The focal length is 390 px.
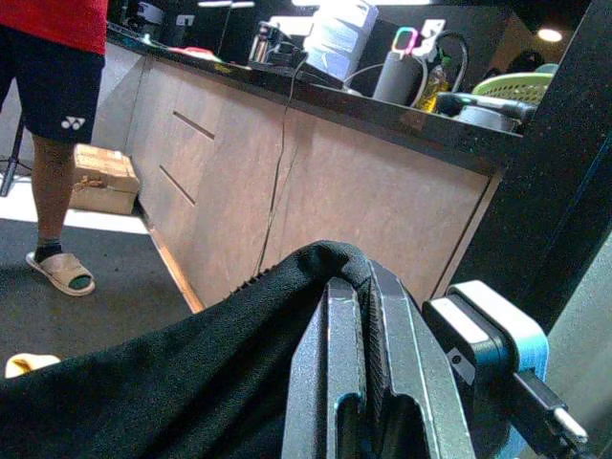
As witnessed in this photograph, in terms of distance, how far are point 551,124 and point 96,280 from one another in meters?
1.278

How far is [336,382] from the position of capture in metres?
0.065

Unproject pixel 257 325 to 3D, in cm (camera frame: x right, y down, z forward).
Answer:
(-1.3, 2.5, 10.1)

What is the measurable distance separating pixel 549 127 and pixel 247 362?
54.8cm

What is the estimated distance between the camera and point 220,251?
1.192 meters

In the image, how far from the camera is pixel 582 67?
0.484m

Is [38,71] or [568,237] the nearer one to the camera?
[568,237]

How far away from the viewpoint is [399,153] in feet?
2.345

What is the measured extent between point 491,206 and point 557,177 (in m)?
0.089

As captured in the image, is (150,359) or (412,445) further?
(150,359)

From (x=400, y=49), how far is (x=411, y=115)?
0.581m

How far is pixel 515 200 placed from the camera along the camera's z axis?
52.4 cm

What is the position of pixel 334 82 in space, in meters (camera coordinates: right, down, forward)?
(0.066, -0.379, 1.005)

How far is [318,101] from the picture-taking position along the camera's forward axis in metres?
0.912

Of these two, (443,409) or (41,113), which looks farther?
(41,113)

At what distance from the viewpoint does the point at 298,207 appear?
92.8 cm

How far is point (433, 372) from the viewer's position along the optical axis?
6.7cm

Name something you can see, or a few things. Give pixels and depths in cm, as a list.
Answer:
- dark cloth (172, 383): 9.7 cm
